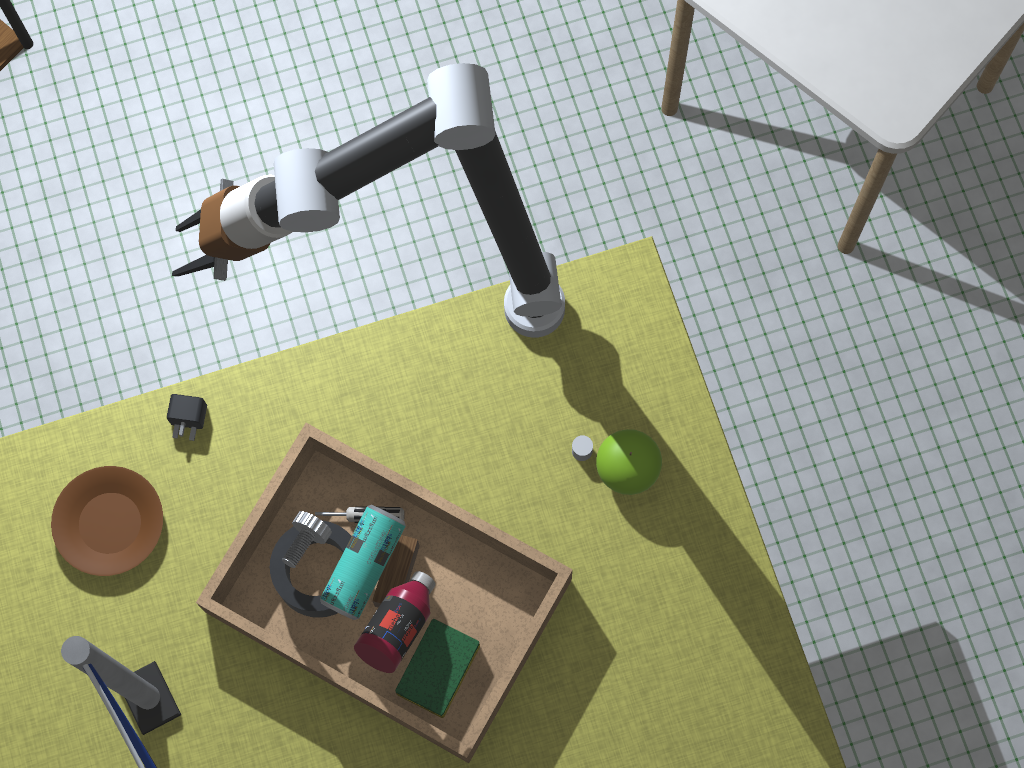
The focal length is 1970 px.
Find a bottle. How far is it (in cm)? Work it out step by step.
Position in the image: (396, 624)
Edge pixels: (369, 665), (427, 575)
Span in pixels = sqrt((427 - 369)^2 + (665 - 575)^2) = 107 px
Physical span ≈ 13.0 cm
Distance = focal length * physical span / span in pixels = 1970 * 13.0 / 107 = 239.3 cm
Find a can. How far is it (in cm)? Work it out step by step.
Position in the image: (362, 562)
Edge pixels: (338, 611), (387, 513)
Span in pixels = sqrt((387 - 338)^2 + (611 - 513)^2) = 110 px
Physical span ≈ 13.2 cm
Distance = focal length * physical span / span in pixels = 1970 * 13.2 / 110 = 236.4 cm
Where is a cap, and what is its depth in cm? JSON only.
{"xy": [582, 448], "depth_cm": 248.8}
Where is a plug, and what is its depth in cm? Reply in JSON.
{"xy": [186, 414], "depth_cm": 249.8}
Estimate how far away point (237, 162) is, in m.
3.319
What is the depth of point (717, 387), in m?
3.200
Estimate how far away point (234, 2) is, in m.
3.401
